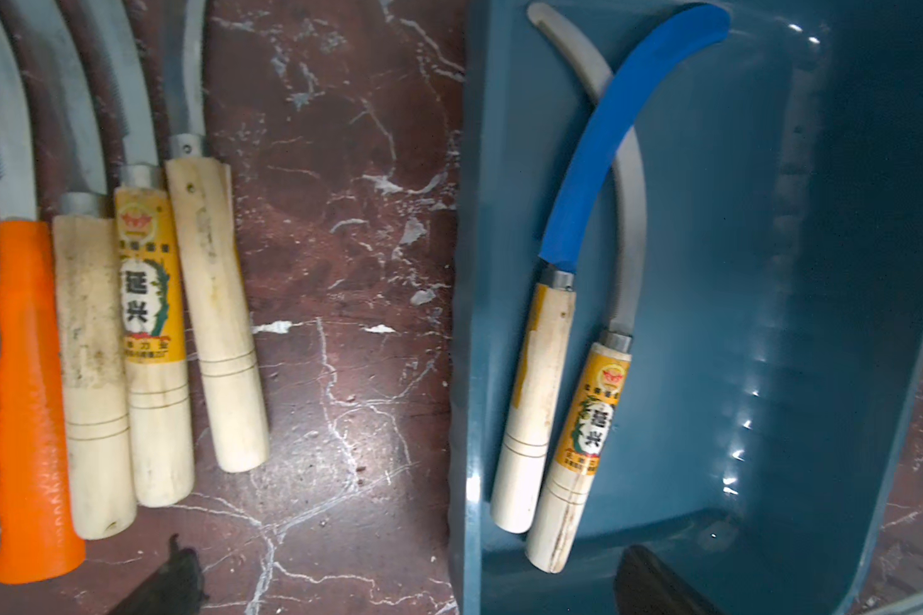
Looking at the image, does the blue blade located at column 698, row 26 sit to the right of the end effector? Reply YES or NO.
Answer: YES
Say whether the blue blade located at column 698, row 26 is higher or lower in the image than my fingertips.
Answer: The blue blade located at column 698, row 26 is higher in the image.
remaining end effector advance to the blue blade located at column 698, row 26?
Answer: To be level with the blue blade located at column 698, row 26, the gripper must still advance 19.8cm.
